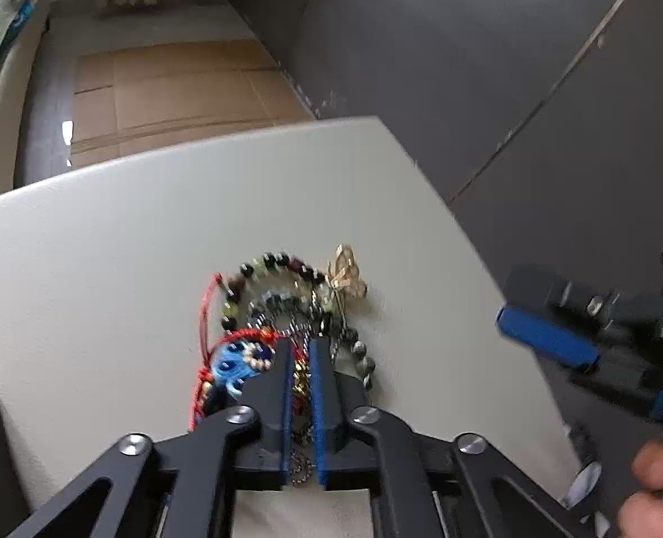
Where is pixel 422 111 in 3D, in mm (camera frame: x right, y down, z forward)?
(192, -319, 640)

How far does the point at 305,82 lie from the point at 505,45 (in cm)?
65.0

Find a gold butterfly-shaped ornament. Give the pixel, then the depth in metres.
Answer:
(347, 275), 0.194 metres

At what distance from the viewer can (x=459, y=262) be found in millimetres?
239

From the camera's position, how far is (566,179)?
44.2 cm

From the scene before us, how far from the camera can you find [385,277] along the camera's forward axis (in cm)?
21.2

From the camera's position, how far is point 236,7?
112.8 cm

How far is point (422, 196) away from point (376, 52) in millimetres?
609

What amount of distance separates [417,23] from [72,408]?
77.5cm

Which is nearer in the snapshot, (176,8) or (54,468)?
(54,468)

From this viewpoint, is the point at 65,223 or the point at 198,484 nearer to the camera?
the point at 198,484

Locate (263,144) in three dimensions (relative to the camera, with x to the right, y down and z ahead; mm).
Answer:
(-46, -87, 226)

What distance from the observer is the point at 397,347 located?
0.193m

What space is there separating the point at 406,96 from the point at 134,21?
1.128 meters

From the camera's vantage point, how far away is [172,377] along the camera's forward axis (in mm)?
143

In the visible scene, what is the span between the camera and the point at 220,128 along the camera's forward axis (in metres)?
0.806

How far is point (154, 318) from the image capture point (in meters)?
0.152

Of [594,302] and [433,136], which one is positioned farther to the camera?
[433,136]
